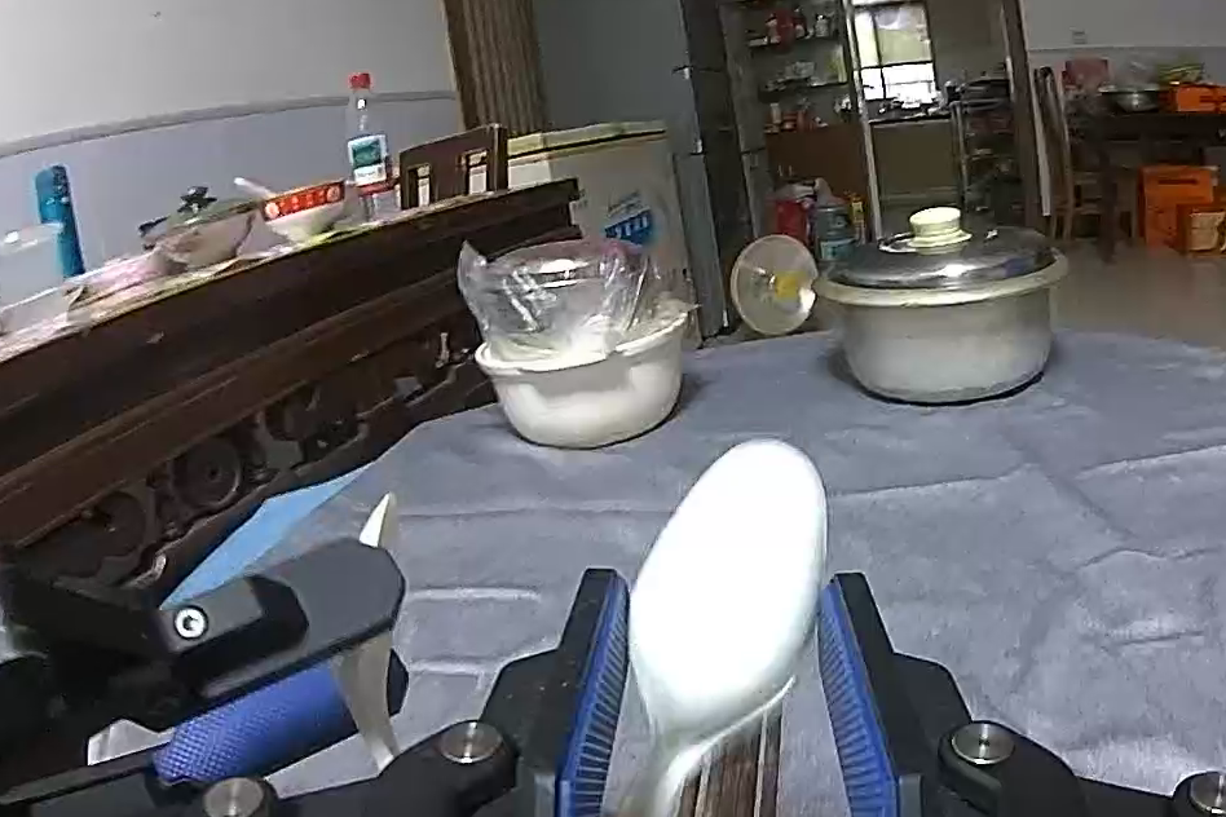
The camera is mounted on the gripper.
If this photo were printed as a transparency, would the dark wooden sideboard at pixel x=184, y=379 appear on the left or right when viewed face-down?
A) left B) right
B)
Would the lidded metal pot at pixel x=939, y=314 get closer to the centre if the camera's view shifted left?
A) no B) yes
A)
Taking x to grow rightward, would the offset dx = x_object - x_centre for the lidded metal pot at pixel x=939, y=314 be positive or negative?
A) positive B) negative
A)
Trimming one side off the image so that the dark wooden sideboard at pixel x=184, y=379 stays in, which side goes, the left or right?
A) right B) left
A)
